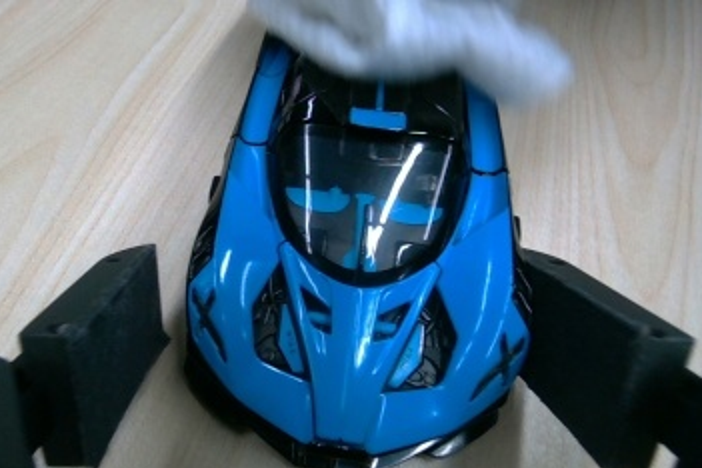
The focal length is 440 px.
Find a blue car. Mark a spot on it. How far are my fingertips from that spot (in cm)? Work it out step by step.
Where the fingertips would meet: pixel (325, 269), depth ≈ 11.4 cm
Blue car: pixel (361, 307), depth ≈ 7.5 cm
Ahead = object depth − fingertip depth = 7.5 − 11.4 = -3.9 cm
Right of the fingertips ≈ 0.3 cm
Down from the fingertips ≈ 0.4 cm
Total distance = √(ahead² + right² + down²) = √((-3.9)² + 0.3² + 0.4²) = 3.9 cm
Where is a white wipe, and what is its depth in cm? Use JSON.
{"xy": [375, 39], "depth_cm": 8.3}
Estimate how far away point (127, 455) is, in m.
0.091
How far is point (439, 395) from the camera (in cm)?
7.2
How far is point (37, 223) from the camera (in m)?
0.117
